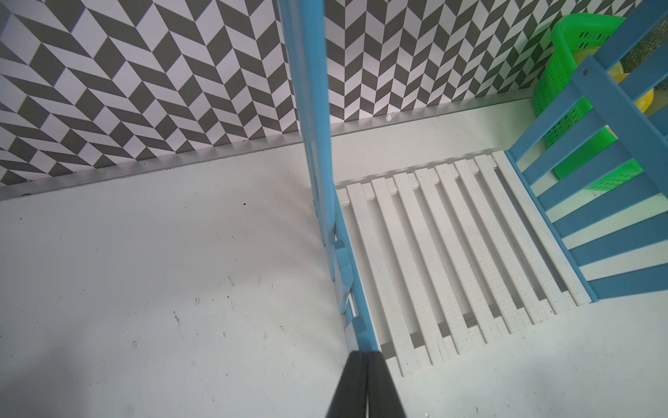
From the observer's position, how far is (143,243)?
28.5cm

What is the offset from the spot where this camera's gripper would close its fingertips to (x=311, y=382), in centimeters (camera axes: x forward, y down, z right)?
(14.4, 10.6, -3.9)

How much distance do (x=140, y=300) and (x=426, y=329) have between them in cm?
32.0

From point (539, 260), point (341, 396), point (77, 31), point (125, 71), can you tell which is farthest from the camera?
point (539, 260)

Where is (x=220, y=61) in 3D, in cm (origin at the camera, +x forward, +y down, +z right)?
(26.3, -16.7, -14.6)

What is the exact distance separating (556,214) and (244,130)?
46.2 cm

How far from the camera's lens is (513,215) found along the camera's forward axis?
31.4 centimetres

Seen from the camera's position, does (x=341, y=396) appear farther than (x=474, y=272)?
No

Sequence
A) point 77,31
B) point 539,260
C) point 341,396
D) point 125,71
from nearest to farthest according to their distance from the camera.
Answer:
point 341,396
point 77,31
point 125,71
point 539,260

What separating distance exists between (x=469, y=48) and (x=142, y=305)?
526mm

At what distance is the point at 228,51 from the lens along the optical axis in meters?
0.26

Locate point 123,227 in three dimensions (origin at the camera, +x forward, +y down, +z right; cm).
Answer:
(29.1, 0.9, -28.3)

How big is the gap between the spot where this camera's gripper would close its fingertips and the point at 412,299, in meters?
0.20

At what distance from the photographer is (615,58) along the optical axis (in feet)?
0.69

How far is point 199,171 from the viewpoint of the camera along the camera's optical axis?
33.1 centimetres

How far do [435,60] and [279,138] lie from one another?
0.839 ft

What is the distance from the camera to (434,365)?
0.25m

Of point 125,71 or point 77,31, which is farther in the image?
point 125,71

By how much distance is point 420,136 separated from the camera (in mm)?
376

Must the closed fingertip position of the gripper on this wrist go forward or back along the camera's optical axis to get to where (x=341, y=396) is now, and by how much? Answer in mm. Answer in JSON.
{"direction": "back", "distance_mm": 29}

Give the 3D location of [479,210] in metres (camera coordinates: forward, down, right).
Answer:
(0.322, -0.012, 0.179)

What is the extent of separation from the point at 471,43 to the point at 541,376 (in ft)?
1.35

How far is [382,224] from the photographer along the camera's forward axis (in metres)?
0.31

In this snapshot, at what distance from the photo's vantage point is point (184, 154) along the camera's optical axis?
34.0 centimetres

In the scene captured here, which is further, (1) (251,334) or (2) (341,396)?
(1) (251,334)

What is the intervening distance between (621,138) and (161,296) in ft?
1.59

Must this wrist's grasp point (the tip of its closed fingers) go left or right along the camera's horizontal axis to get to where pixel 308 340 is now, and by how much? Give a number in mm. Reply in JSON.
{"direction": "left", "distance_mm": 45}
